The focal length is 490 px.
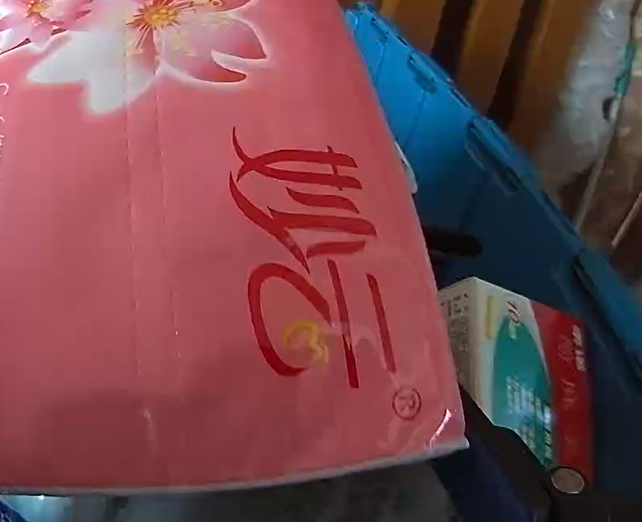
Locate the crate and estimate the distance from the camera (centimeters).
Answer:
(525, 181), 22.3 centimeters

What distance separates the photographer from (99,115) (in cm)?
7.7

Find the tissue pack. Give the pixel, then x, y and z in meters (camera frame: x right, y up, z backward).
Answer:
(173, 229), at (-0.022, 0.005, -0.072)

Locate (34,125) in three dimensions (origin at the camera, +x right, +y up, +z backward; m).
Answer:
(-0.050, 0.024, -0.075)

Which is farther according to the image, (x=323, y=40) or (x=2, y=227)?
(x=323, y=40)

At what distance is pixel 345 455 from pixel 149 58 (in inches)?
3.01

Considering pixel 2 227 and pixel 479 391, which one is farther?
pixel 479 391

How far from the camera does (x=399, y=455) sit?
0.220 feet

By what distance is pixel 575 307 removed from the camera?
0.579 ft

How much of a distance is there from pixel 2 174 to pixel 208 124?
1.48 inches

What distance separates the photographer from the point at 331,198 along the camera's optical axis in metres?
0.078

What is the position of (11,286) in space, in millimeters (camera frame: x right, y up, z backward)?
(-47, -5, -65)

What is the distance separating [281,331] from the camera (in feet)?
0.230

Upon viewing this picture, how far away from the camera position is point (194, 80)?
8.2cm

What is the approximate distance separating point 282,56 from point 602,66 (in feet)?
3.092

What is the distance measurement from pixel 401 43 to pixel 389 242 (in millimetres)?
345

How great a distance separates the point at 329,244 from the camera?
7.6 centimetres

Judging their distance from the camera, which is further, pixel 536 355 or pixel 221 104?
pixel 536 355

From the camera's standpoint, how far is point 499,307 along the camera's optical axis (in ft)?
0.442
